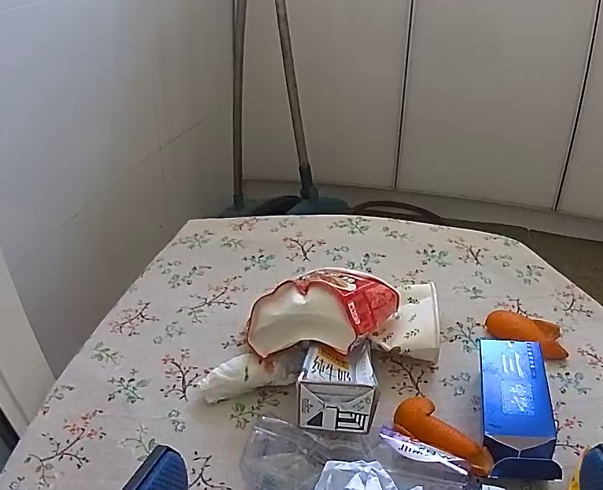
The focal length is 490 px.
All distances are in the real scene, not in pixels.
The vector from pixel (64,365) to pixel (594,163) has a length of 1156 mm.
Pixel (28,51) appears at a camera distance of 497 mm.
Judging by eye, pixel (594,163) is 997 mm from the camera.
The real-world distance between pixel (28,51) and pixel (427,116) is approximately 836 mm.
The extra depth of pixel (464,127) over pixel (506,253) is 478 mm.
